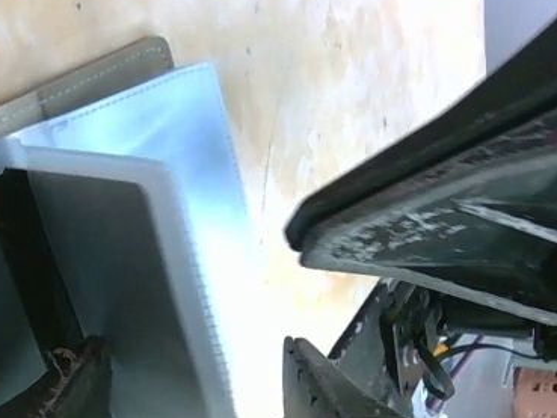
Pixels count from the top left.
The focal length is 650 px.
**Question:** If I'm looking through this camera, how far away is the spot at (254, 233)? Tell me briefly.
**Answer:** Somewhere near 26.0 cm.

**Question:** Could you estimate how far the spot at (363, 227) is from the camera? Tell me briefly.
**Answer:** The spot at (363, 227) sits about 14.2 cm away.

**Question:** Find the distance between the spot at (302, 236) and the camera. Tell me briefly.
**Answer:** About 14.6 cm from the camera.

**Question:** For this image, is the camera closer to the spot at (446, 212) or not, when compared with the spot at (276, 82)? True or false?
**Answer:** true

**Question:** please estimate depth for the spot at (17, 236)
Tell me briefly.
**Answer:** Close to 13.8 cm.

